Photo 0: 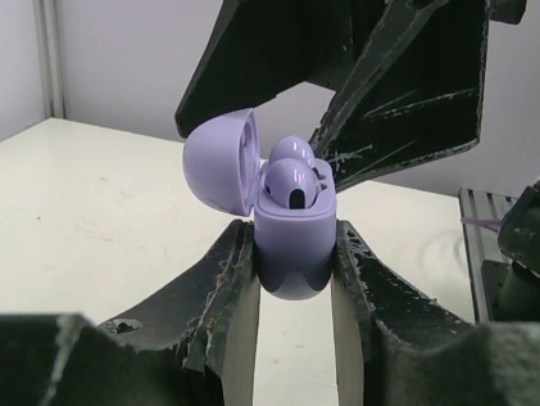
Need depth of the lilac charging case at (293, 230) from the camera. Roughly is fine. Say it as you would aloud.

one hundred sixteen millimetres

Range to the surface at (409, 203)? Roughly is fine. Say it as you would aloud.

seven hundred twenty-seven millimetres

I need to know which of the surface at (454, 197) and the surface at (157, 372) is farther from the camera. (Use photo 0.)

the surface at (454, 197)

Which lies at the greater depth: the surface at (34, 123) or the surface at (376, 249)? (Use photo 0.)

the surface at (34, 123)

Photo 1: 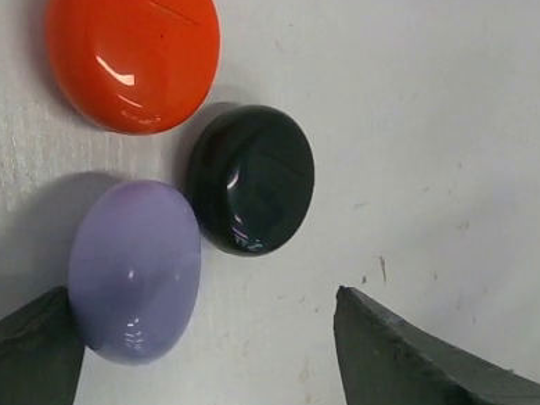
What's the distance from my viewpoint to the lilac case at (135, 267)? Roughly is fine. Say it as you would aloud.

one hundred twenty-six millimetres

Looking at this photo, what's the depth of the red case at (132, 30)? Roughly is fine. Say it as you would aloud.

one hundred thirty millimetres

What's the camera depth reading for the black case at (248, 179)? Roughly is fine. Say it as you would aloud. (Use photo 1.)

one hundred sixty-six millimetres

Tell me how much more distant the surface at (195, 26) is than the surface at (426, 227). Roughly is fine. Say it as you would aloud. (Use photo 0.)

one hundred eight millimetres

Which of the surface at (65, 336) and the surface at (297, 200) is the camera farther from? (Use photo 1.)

the surface at (297, 200)

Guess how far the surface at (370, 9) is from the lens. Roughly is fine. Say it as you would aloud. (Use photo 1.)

two hundred thirty-six millimetres

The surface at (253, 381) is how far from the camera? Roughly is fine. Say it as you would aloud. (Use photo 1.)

two hundred ten millimetres

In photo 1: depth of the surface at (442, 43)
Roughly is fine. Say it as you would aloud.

two hundred eighty-five millimetres

